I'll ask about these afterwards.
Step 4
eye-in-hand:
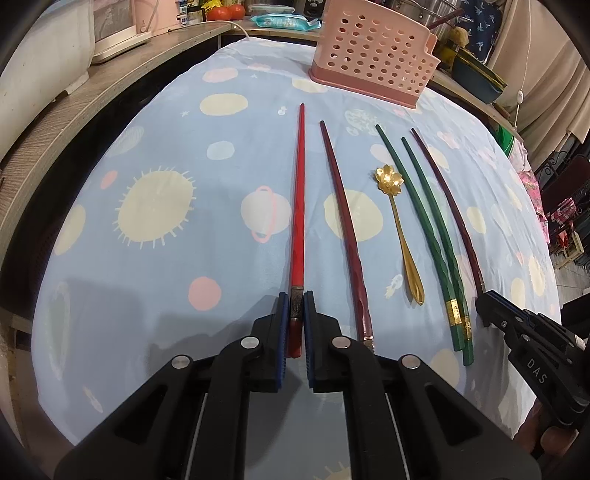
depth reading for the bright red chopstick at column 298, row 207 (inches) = 6.1
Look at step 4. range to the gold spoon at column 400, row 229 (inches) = 6.4
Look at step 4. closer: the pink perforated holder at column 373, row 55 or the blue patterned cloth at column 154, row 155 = blue patterned cloth
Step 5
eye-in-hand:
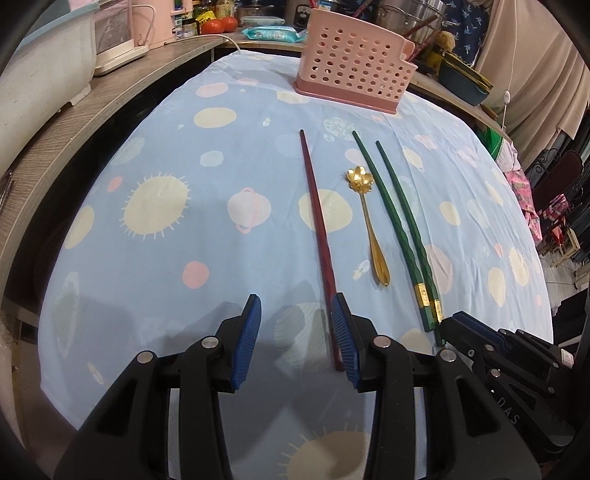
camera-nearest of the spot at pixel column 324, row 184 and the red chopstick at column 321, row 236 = red chopstick at column 321, row 236
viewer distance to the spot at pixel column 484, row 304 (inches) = 6.5
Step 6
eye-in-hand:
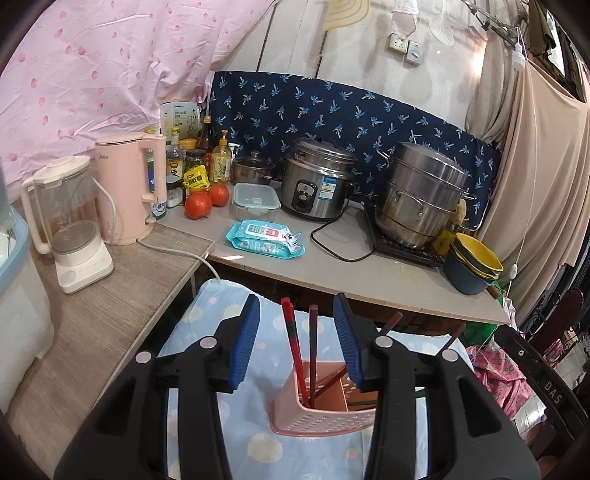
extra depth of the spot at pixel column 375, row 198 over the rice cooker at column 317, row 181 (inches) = 13.3
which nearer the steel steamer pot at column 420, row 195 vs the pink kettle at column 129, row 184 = pink kettle
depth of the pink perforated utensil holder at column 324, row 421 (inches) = 7.7
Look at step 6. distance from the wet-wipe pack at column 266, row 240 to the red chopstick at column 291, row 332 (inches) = 15.2
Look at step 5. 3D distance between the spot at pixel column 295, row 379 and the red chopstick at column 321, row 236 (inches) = 4.1
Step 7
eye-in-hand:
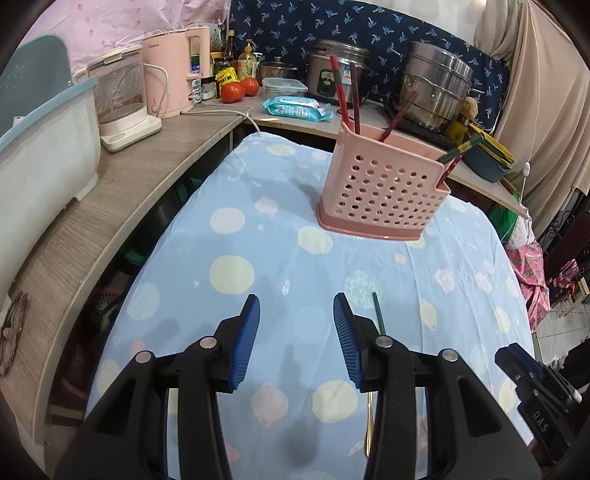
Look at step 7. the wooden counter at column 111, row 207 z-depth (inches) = 9.3
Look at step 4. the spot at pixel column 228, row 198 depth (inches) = 5.9
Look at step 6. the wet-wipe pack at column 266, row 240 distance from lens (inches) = 22.0
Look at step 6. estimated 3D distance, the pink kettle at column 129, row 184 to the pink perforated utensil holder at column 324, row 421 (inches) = 21.0
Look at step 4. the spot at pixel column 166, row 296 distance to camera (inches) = 4.4
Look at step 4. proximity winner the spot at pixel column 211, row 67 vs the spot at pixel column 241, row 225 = spot at pixel column 241, row 225
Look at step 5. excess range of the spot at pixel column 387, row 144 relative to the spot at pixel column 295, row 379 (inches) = 5.5
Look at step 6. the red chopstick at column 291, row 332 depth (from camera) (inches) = 7.4
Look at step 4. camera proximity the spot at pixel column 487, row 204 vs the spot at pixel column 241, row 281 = spot at pixel column 241, row 281
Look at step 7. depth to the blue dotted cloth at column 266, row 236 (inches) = 11.5
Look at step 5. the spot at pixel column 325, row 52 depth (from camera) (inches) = 9.4
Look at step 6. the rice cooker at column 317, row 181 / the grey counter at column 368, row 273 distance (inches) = 12.8
